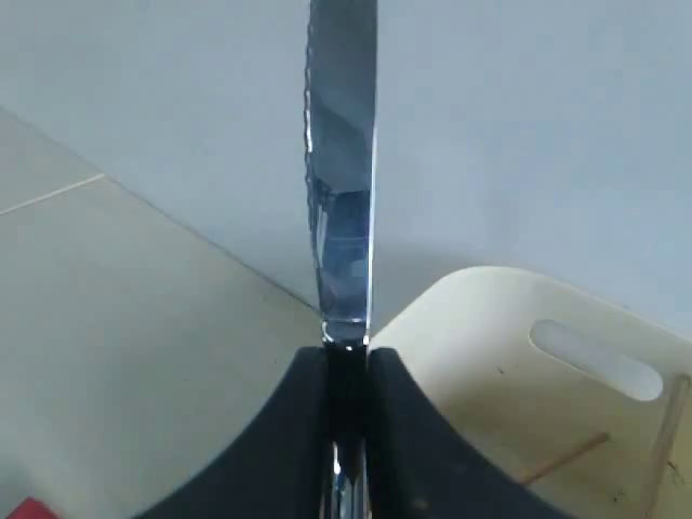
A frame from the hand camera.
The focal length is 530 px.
Prompt: How far away from the viewer does pixel [594, 484] sit (cm)? Roughly is fine. Don't use digits.
Response: thirty-five centimetres

Prompt: Estimate the camera's range to pixel [180, 115]. I need it in cm. Roughly is fine. Don't use digits.
Response: fifty-one centimetres

Prompt: Compute the depth of pixel [489, 361] in camera coordinates. I need it in cm. Roughly is fine. Don't use digits.
Response: thirty-six centimetres

Prompt: For this image, determine the depth of pixel [203, 482]. I need it in cm. Roughly is fine. Don't use digits.
Response: seven centimetres

